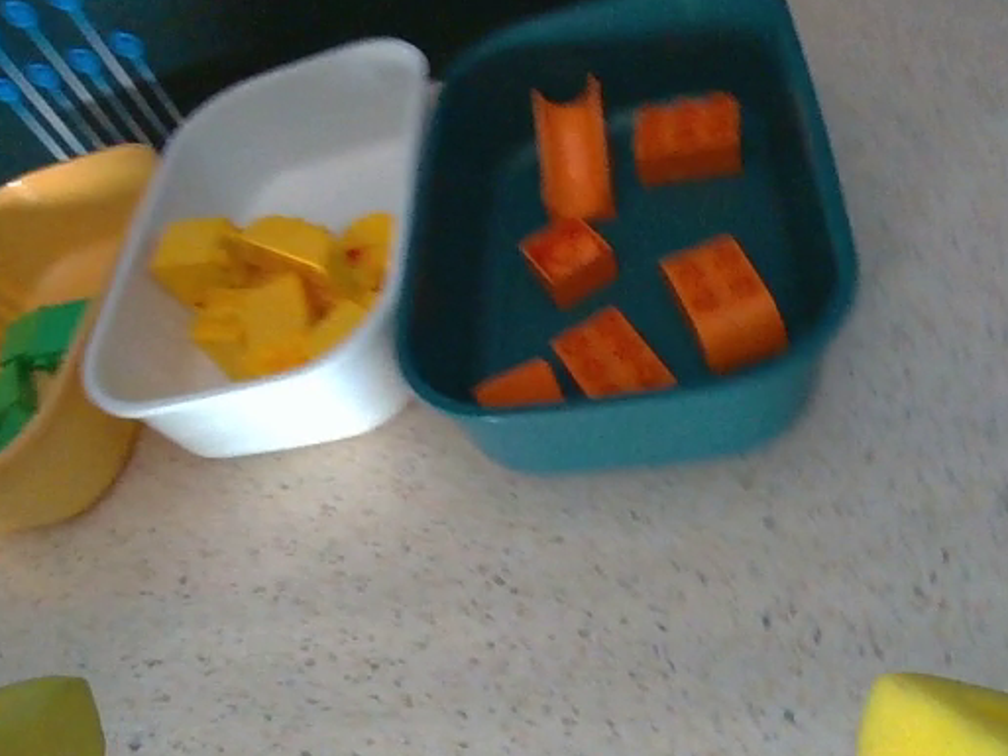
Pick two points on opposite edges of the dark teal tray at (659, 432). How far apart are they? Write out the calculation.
Actual size ≈ 16.5 cm
Opposite edges: (403, 280), (839, 187)
Size in pixels = √((839 - 403)² + (280 - 187)²) = 446 px
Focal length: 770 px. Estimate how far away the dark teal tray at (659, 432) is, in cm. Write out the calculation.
Depth = focal length × actual size / size in pixels = 770 × 16.5 / 446 = 28.5 cm
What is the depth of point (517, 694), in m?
0.274
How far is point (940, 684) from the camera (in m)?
0.084
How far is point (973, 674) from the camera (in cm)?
23.1
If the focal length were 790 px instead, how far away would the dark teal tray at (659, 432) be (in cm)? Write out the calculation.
Depth = focal length × actual size / size in pixels = 790 × 16.5 / 446 = 29.2 cm
